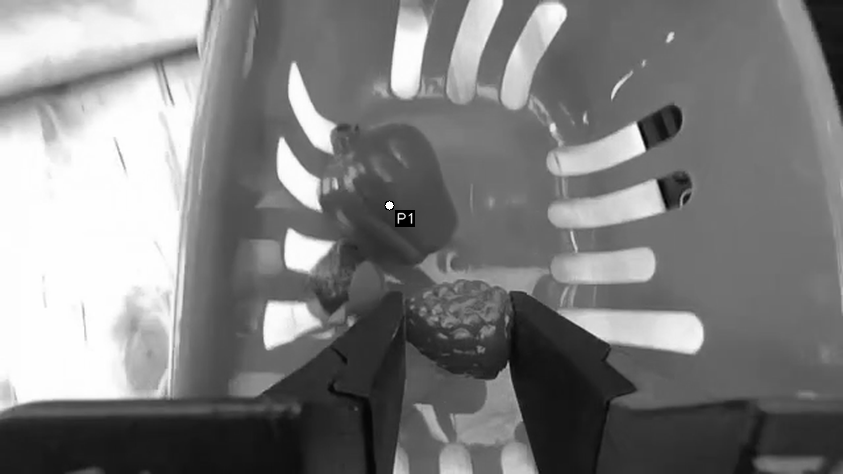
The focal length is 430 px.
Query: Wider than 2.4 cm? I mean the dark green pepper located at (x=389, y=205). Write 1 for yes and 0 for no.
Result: 1
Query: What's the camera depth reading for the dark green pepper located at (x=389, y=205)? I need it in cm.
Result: About 16.2 cm.
